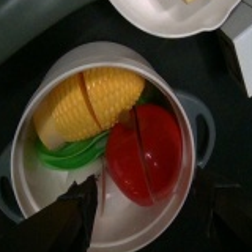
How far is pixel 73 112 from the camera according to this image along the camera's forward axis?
0.542 feet

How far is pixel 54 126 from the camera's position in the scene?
171 millimetres

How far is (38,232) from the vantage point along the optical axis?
0.281 feet

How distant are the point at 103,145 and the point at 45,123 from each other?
4.4 cm

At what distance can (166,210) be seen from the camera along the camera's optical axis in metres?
0.191

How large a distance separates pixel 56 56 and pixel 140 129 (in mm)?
77

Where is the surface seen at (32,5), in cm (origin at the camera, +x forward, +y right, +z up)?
(15.0, -5.5, 5.2)

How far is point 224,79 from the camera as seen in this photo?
8.21 inches

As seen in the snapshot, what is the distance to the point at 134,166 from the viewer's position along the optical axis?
0.554ft

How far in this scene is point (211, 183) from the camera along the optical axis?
0.120 meters

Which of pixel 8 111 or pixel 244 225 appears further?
pixel 8 111

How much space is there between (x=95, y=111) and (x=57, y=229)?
8.7 centimetres

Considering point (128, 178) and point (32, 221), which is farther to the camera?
point (128, 178)

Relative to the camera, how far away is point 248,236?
0.087 meters

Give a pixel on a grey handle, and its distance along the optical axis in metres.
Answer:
(27, 26), 0.155 metres

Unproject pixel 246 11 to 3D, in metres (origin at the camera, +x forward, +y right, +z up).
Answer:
(0.175, 0.085, 0.060)

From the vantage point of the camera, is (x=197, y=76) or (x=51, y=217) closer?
(x=51, y=217)

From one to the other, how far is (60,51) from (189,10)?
95 mm
